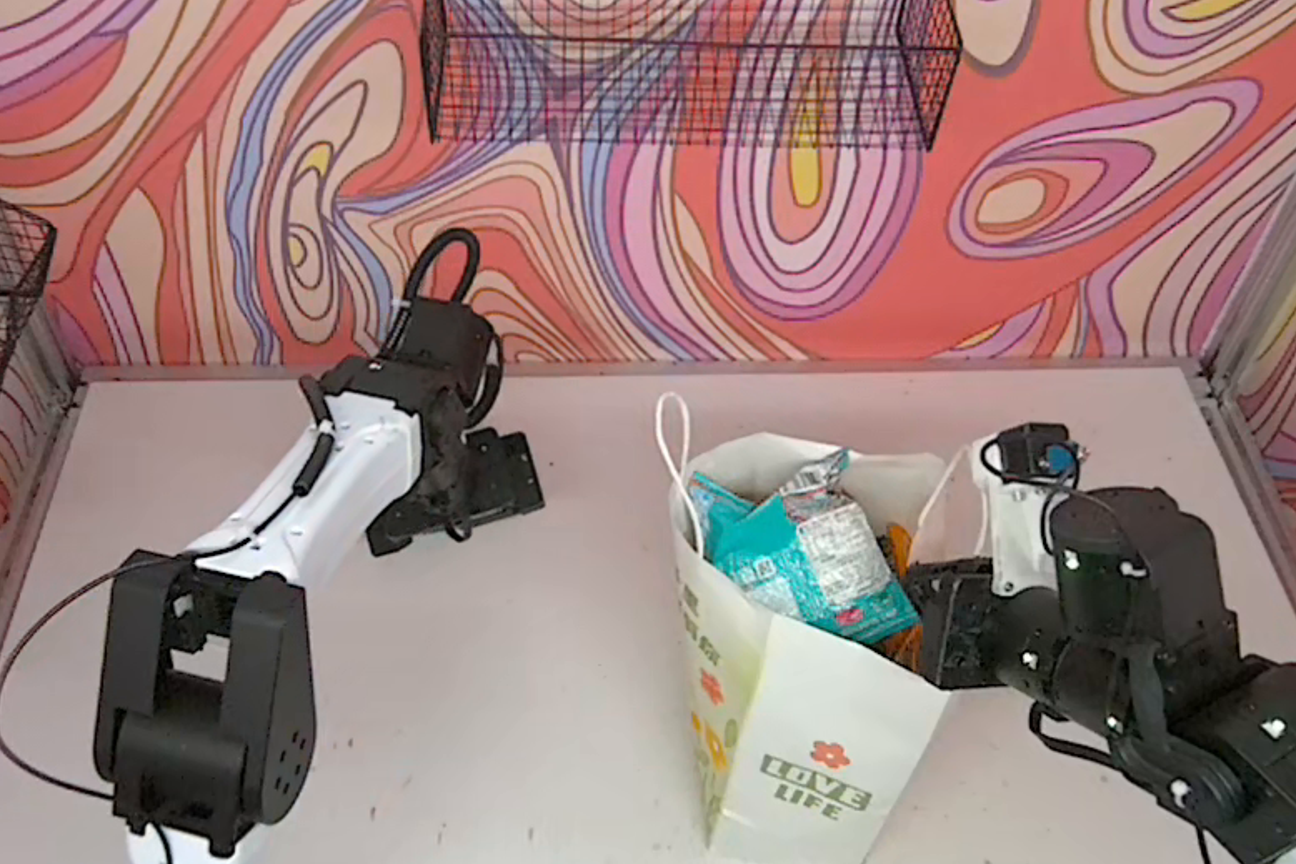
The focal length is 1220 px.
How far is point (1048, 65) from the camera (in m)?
1.046
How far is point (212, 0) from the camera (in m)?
0.985
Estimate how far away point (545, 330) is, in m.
1.255
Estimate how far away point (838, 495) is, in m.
0.820
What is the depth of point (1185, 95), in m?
1.059
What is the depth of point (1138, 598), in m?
0.547
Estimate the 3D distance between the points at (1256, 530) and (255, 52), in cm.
98.2
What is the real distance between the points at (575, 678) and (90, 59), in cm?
65.3
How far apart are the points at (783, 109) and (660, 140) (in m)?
0.112
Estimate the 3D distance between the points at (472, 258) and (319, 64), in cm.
25.4
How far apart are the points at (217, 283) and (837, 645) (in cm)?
75.4
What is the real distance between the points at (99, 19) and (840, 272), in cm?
69.9
